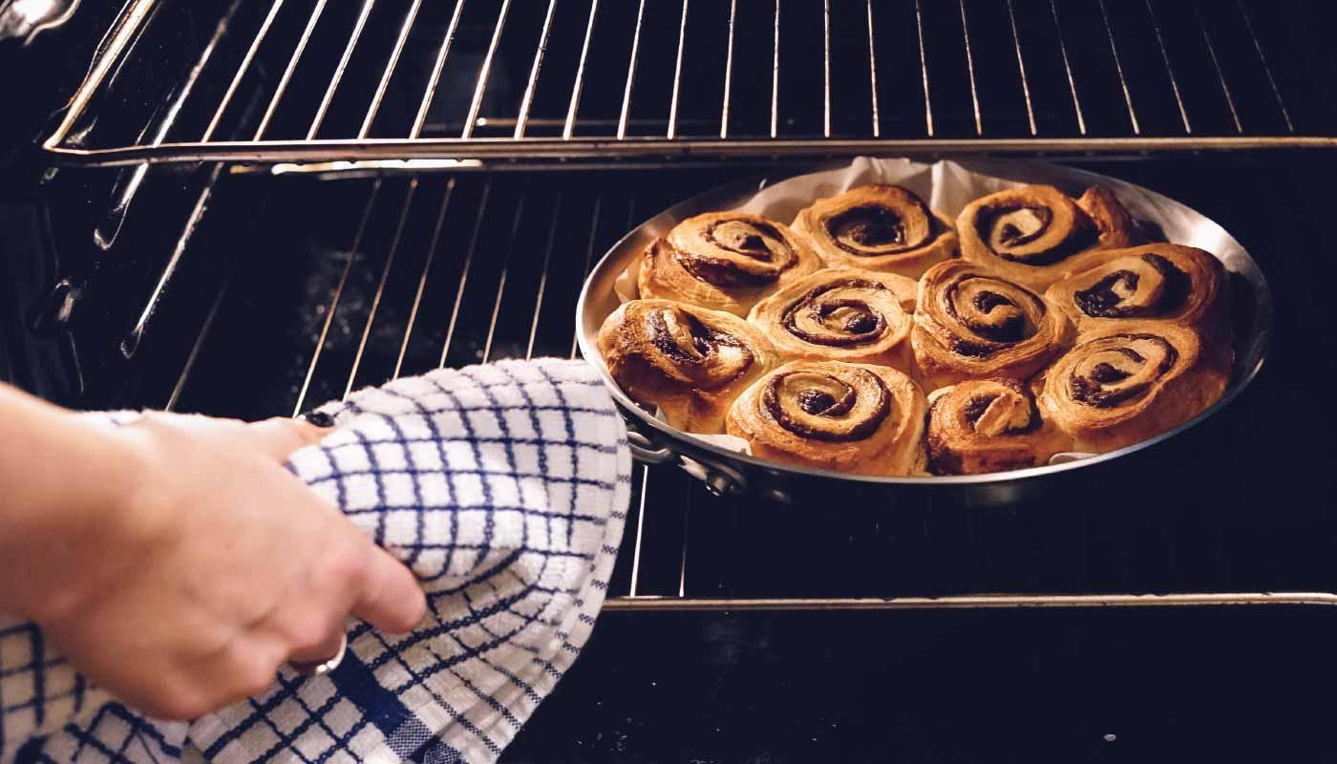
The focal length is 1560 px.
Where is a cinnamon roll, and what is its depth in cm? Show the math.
Pixel: (1130, 384)
Opposite edges: (1040, 407), (1226, 366)
Size in the image = sqrt((1226 - 1040)^2 + (407 - 366)^2) = 190 px
Real size: about 7.5 cm
Distance = focal length * real size / size in the image = 1560 * 7.5 / 190 = 61.6 cm
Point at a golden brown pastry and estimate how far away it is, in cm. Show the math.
Pixel: (835, 417)
Opposite edges: (731, 410), (923, 426)
Size in the image = sqrt((923 - 731)^2 + (426 - 410)^2) = 193 px
Real size: about 7.7 cm
Distance = focal length * real size / size in the image = 1560 * 7.7 / 193 = 62.2 cm
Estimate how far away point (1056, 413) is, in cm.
62.1
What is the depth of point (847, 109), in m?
0.807
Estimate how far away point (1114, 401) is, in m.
0.613
